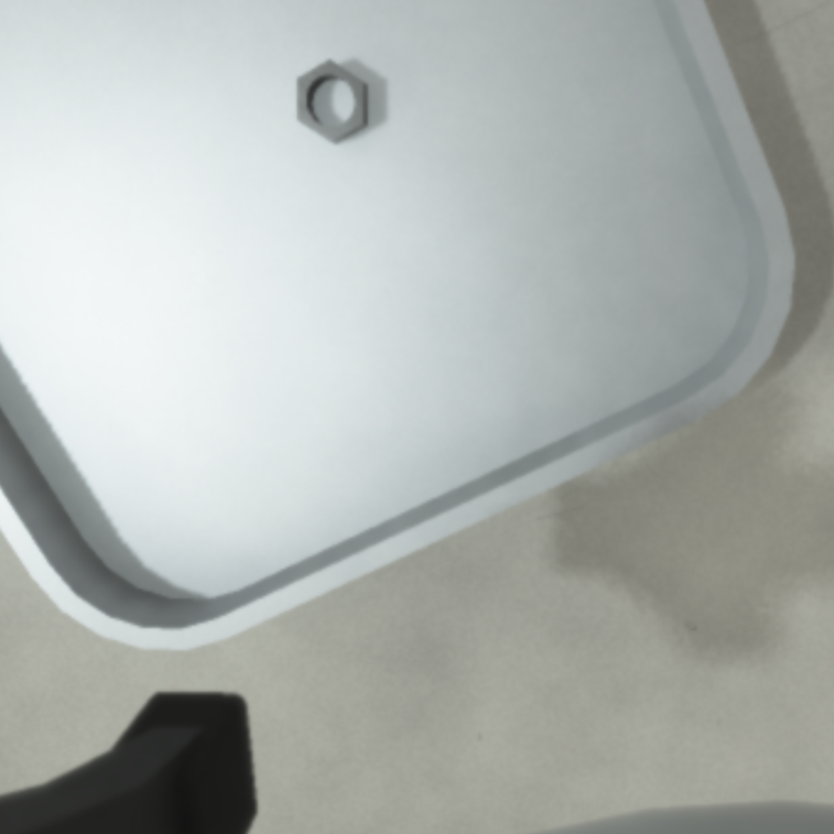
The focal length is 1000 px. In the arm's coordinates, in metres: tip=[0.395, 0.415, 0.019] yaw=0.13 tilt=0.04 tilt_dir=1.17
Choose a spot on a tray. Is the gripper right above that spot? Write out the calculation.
Tray: pixel (251, 271)
Where the gripper would land: (591, 541)
Offset right in the picture ≈ -0.054 m
Offset up in the picture ≈ 0.045 m
Picture right, in the arm's axes = (cos(yaw), sin(yaw)) = (cos(0.13), sin(0.13)) = (0.992, 0.130)
Picture up, in the arm's axes = (-sin(yaw), cos(yaw)) = (-0.130, 0.992)
Move = offset right · picture right + offset up · picture up = -0.054 · (0.992, 0.130) + 0.045 · (-0.130, 0.992) = (-0.059, 0.038) m
Target = tip + move = (0.395, 0.415) + (-0.059, 0.038) = (0.336, 0.453) m
Length of the move = √((-0.059)² + 0.038²) = 0.070 m
Lined up (within 0.02 m)? 0.070 ≥ 0.02, so no
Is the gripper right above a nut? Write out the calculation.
Nut: pixel (307, 101)
Where the gripper would land: (591, 541)
Offset right in the picture ≈ -0.042 m
Offset up in the picture ≈ 0.069 m
Picture right, in the arm's axes = (cos(yaw), sin(yaw)) = (cos(0.13), sin(0.13)) = (0.992, 0.130)
Picture up, in the arm's axes = (-sin(yaw), cos(yaw)) = (-0.130, 0.992)
Move = offset right · picture right + offset up · picture up = -0.042 · (0.992, 0.130) + 0.069 · (-0.130, 0.992) = (-0.051, 0.063) m
Target = tip + move = (0.395, 0.415) + (-0.051, 0.063) = (0.344, 0.478) m
Length of the move = √((-0.051)² + 0.063²) = 0.081 m
Lined up (within 0.02 m)? 0.081 ≥ 0.02, so no
